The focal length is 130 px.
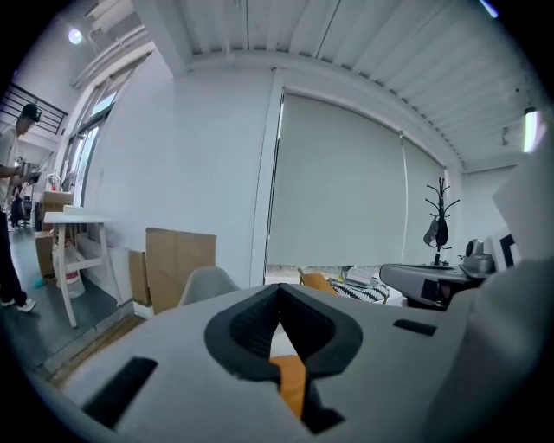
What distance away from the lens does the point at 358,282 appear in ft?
2.400

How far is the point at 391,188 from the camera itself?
1224 mm

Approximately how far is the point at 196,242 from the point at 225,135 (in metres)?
0.836

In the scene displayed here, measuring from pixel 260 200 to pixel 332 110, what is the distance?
53.31 inches

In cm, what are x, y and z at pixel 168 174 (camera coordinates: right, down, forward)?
(-85.3, -37.4, 81.8)

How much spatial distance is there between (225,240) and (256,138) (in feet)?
2.612

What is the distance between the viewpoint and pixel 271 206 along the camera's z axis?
110.5 centimetres

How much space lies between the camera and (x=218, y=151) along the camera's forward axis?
859 mm

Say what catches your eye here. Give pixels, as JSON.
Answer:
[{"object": "orange cushion", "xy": [293, 382]}]

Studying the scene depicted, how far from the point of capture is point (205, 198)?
85.9 centimetres

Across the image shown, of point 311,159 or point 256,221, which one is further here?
point 311,159

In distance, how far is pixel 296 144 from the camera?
1.107 metres

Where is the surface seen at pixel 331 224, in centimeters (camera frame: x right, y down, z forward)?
(51.2, 2.6, 115.7)

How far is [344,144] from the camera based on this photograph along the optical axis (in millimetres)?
1150

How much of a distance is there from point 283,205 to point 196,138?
913 millimetres

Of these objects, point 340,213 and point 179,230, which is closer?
point 179,230

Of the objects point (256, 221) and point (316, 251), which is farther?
point (316, 251)

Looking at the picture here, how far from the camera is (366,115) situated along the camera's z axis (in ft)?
3.774
